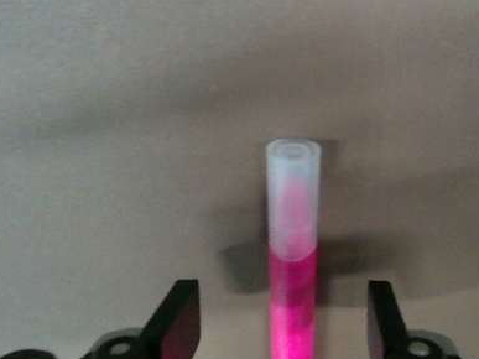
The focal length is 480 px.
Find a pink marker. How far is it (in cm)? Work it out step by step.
Pixel: (292, 324)
Endpoints: (269, 287), (316, 287)
Size in pixels = 316 - 269 = 47 px
Real size: about 1.6 cm
Distance from the camera = focal length * real size / size in pixels = 480 * 1.6 / 47 = 16.3 cm
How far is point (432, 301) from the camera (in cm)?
17.0
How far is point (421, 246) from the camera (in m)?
0.16
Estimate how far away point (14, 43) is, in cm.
13.7
